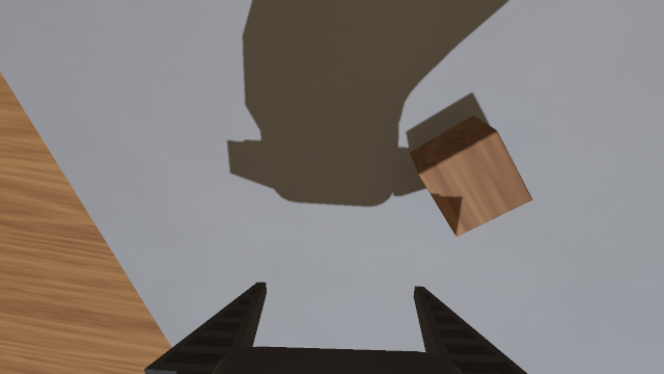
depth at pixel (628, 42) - 0.168 meters
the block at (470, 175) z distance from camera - 0.160 meters
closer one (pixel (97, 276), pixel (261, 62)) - Pixel (261, 62)
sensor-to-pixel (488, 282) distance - 0.221 meters
